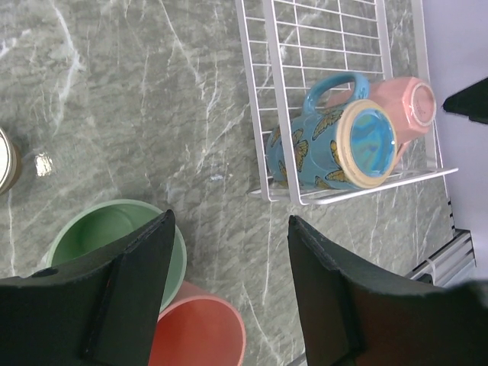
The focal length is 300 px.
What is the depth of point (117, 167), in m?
0.31
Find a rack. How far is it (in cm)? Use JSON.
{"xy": [299, 42], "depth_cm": 43.6}
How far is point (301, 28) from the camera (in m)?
0.44
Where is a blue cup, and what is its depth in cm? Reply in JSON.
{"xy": [345, 142], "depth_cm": 25.6}
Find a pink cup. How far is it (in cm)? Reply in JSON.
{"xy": [407, 99], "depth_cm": 30.8}
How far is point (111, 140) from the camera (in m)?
0.31
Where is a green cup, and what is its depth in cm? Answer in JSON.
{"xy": [107, 221], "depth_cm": 30.8}
